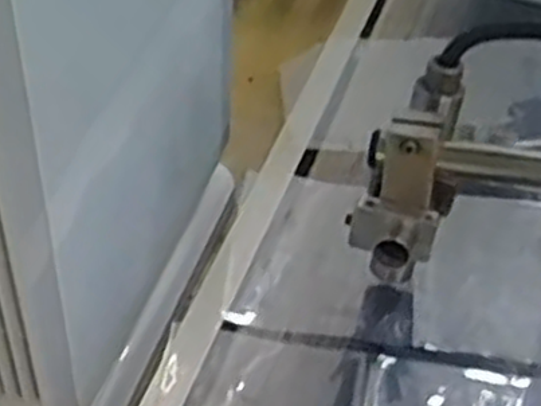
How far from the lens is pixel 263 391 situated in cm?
91.6

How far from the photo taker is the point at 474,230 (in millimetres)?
1118

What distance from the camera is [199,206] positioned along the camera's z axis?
4.231 feet

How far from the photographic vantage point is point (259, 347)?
970 mm

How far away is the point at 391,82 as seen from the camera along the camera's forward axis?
4.838 feet

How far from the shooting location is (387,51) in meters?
1.432

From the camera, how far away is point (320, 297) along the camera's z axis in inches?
40.34

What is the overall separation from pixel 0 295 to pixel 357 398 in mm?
364

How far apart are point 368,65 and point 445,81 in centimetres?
56.9

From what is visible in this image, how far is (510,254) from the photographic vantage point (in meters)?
1.115

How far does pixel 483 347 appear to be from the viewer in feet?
3.299

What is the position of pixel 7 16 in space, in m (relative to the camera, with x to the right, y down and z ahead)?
(-0.179, -0.126, 0.637)

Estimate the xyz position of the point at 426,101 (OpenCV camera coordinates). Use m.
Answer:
(0.132, -0.086, 0.861)

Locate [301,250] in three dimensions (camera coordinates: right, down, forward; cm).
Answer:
(3.3, 5.5, 108.1)
